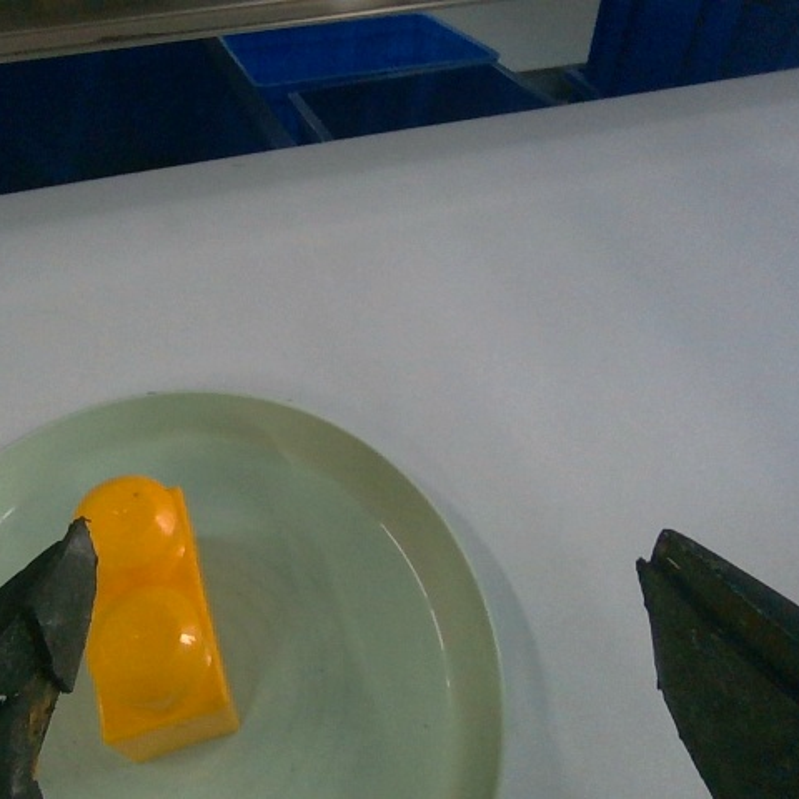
[INFO] range to the yellow block located at (150,621) from gripper tips: 2.9 inches
[INFO] the pale green plate located at (425,568) offset above or below gripper aim (wrist camera): Down: 3.1 inches
[INFO] the pale green plate located at (425,568) horizontal side vs hand: Right
